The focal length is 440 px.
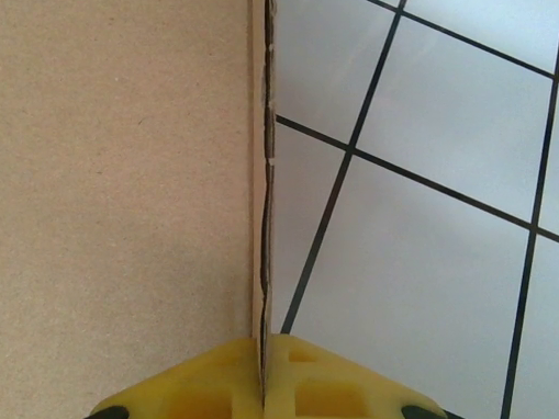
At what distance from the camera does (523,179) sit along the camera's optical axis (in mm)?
232

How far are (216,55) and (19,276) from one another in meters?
0.115

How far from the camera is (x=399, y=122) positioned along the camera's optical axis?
22.9cm

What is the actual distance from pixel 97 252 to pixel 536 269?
201mm

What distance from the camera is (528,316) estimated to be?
0.680 ft

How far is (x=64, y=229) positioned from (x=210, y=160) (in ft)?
0.204

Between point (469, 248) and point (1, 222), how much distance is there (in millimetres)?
206

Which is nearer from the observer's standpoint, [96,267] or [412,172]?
[96,267]

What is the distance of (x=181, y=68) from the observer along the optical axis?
169mm

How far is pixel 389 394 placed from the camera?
6.7 centimetres

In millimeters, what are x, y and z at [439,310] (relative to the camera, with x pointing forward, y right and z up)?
(200, 72, -46)

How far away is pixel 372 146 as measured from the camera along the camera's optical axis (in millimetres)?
221

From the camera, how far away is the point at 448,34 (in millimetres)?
257

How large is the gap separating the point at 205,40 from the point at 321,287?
0.115 meters

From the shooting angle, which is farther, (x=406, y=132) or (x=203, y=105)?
(x=406, y=132)

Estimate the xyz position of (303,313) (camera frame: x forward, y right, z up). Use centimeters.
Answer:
(18.7, 1.0, -4.4)

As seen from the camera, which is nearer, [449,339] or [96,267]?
[96,267]

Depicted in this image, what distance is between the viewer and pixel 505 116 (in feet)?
0.800

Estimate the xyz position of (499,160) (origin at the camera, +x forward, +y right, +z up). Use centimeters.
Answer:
(23.3, 11.5, 2.6)

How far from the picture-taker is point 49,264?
16.0 cm

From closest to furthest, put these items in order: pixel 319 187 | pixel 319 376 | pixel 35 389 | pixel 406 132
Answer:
1. pixel 319 376
2. pixel 35 389
3. pixel 319 187
4. pixel 406 132

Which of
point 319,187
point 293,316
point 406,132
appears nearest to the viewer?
point 293,316

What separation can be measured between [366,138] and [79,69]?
137mm
